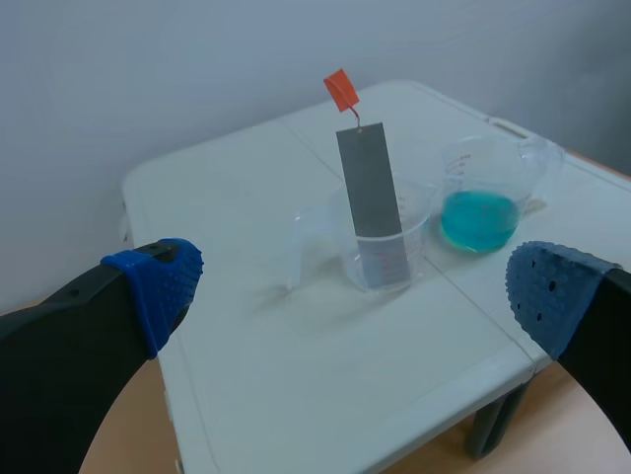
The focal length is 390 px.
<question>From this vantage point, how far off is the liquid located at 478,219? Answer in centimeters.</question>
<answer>Close to 38 centimetres.</answer>
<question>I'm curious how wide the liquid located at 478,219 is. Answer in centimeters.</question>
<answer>Best guess: 7 centimetres.</answer>
